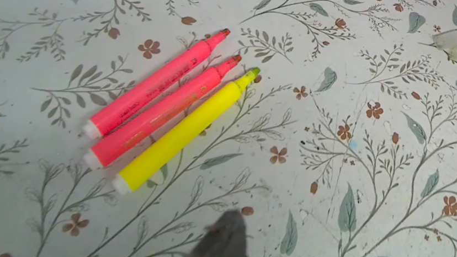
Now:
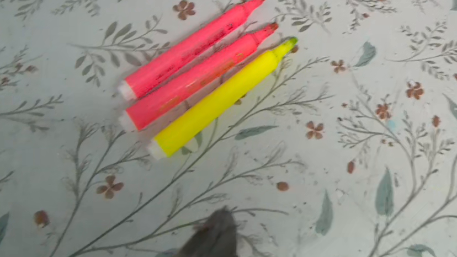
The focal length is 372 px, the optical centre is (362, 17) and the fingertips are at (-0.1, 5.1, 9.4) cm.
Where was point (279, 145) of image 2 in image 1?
[243, 171]
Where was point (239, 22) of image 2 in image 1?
[203, 57]
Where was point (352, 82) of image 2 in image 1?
[314, 106]
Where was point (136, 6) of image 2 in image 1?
[102, 48]
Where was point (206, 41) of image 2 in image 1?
[171, 77]
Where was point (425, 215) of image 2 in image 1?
[387, 228]
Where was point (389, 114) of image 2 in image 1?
[350, 134]
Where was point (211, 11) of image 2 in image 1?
[175, 48]
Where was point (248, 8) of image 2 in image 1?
[211, 43]
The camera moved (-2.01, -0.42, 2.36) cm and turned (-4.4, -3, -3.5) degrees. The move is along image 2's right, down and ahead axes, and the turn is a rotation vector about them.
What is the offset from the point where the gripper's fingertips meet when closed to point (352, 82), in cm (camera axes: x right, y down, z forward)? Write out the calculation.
Match in image 1: (314, 106)
Lens distortion: small
Corrected for the turn = (314, 106) rotated by (4.4, 3, 3.5) degrees = (330, 73)
Parallax in x = 330 − 352 = -22 px
Pixels from centre = 330 − 362 = -32 px
Depth = (focal length × move right − pixels from centre × move ahead) ÷ parallax = (372 × (-2.01) − (-32) × 2.36) ÷ (-22) = (-747.72 − (-75.52)) ÷ (-22) = -672.2 ÷ (-22) = 30.6 cm
Right of the camera ≈ -0.8 cm
Down from the camera ≈ 5.0 cm
From the fingertips = (right, down, depth) − fingertips = (-0.8, 5.0, 30.6) − (-0.1, 5.1, 9.4) = (-0.7, -0.1, 21.2) cm
Between the fingers? no
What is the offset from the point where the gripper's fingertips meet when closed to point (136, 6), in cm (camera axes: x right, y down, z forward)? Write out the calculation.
Match in image 1: (102, 48)
Lens distortion: small
Corrected for the turn = (102, 48) rotated by (4.4, 3, 3.5) degrees = (130, 4)
Parallax in x = 130 − 136 = -6 px, too small to triangulate
Estimated depth ≈ 28.5 cm
Right of the camera = (x − centre x) × depth ÷ focal length = (136 − 362) × 28.5 ÷ 372 = -17.3 cm
Down from the camera = (y − centre y) × depth ÷ focal length = (6 − 17) × 28.5 ÷ 372 = -0.8 cm
From the fingertips = (right, down, depth) − fingertips = (-17.3, -0.8, 28.5) − (-0.1, 5.1, 9.4) = (-17.2, -5.9, 19.1) cm
Between the fingers? no
